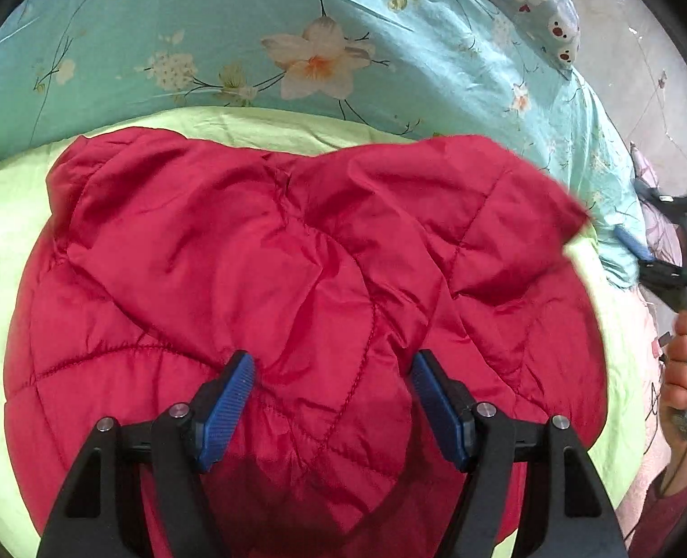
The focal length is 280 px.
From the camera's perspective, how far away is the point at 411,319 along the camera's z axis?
128 mm

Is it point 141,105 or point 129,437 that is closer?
point 129,437

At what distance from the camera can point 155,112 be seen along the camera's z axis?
0.217m

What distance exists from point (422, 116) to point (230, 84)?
24.0 centimetres

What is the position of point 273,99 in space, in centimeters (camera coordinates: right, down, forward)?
(-7.6, -20.2, 25.9)

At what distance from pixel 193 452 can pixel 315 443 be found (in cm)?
5.8

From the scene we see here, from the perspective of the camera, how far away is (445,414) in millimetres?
78

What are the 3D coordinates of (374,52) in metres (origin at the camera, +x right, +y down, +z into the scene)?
(0.035, -0.238, 0.221)

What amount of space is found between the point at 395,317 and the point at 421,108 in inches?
11.81

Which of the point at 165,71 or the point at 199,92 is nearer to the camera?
the point at 165,71

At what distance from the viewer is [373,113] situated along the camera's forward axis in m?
0.303

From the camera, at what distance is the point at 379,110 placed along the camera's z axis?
298mm

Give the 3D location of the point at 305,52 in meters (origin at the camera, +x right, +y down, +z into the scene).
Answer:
(-0.036, -0.231, 0.213)

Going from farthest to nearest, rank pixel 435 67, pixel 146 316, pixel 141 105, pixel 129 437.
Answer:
pixel 435 67, pixel 141 105, pixel 146 316, pixel 129 437

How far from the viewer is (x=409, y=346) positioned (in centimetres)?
12.5

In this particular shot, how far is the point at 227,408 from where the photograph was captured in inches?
3.16

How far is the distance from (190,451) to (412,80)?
364 millimetres

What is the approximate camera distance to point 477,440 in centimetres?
6.4

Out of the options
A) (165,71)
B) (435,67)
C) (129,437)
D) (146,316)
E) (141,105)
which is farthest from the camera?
(435,67)

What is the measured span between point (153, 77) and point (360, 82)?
229 mm

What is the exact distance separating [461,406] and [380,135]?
33.4cm

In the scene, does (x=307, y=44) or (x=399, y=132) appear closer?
(x=307, y=44)

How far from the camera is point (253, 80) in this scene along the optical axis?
23.1cm
